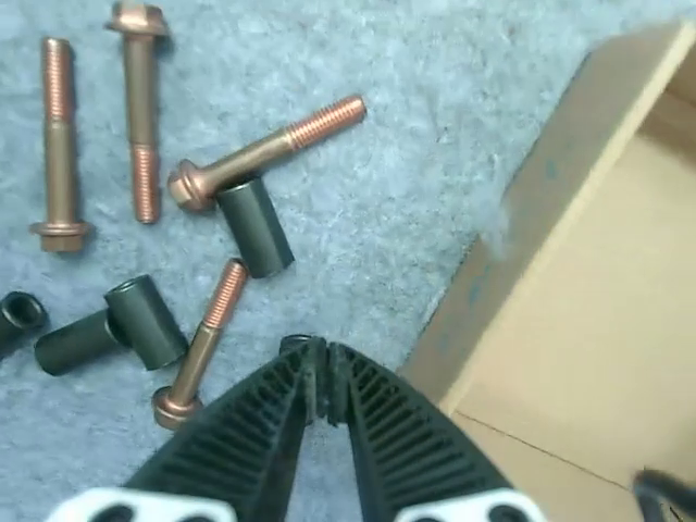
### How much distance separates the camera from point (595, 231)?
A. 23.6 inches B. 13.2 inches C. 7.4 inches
C. 7.4 inches

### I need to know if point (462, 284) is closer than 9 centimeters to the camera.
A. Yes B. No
B. No

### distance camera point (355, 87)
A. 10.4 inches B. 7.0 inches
B. 7.0 inches

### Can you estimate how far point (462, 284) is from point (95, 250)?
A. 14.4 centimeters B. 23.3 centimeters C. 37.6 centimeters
A. 14.4 centimeters

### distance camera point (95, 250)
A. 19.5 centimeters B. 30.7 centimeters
A. 19.5 centimeters

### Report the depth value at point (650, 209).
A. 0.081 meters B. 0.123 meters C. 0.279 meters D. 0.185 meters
D. 0.185 meters

